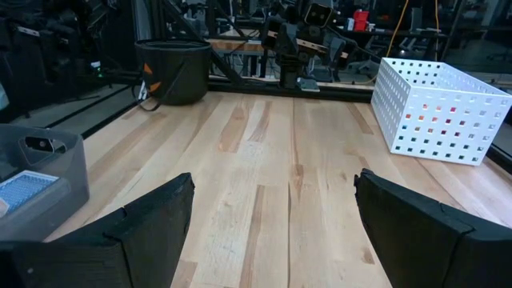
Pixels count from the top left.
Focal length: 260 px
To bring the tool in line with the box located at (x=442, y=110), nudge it right.
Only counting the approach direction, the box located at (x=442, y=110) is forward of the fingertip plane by 30.7 centimeters.
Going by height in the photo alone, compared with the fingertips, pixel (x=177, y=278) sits lower.
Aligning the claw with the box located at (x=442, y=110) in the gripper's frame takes 28.6 centimeters right and 4.1 centimeters down.
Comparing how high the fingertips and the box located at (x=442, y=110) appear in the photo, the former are lower.
